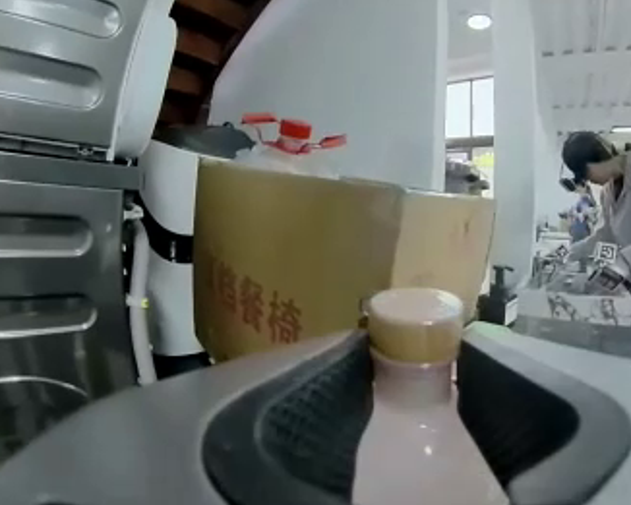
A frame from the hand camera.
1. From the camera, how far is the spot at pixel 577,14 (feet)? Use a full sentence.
The spot at pixel 577,14 lies at roughly 4.1 ft from the camera.
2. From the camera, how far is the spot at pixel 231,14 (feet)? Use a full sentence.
The spot at pixel 231,14 lies at roughly 4.3 ft from the camera.
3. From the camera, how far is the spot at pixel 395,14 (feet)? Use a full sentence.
The spot at pixel 395,14 lies at roughly 2.8 ft from the camera.
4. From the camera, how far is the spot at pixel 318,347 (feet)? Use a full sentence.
The spot at pixel 318,347 lies at roughly 0.3 ft from the camera.
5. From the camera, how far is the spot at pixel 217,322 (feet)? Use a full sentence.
The spot at pixel 217,322 lies at roughly 2.2 ft from the camera.
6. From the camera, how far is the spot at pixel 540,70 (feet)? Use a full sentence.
The spot at pixel 540,70 lies at roughly 7.2 ft from the camera.
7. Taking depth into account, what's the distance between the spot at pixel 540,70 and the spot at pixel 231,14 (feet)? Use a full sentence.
The segment joining the spot at pixel 540,70 and the spot at pixel 231,14 has a length of 10.5 ft.
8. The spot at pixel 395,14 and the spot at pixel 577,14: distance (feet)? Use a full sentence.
The estimated distance from the spot at pixel 577,14 to the spot at pixel 395,14 is 7.1 ft.
